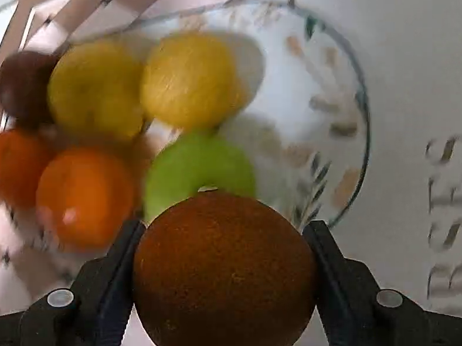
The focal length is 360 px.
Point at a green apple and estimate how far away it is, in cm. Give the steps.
Pixel: (199, 172)
Endpoints: (142, 184), (248, 158)
Apparent size = sqrt((248 - 142)^2 + (184 - 158)^2) = 109 px
Real size ≈ 5.0 cm
Distance = focal length * real size / apparent size = 360 * 5.0 / 109 = 16.5 cm
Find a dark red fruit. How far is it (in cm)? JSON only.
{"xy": [27, 89], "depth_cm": 21.1}
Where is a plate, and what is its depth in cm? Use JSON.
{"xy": [335, 100], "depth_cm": 18.1}
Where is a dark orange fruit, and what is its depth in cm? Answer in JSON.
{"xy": [223, 281], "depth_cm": 7.8}
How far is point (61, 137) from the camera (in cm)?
24.3
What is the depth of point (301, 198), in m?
0.18
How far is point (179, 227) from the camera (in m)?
0.09
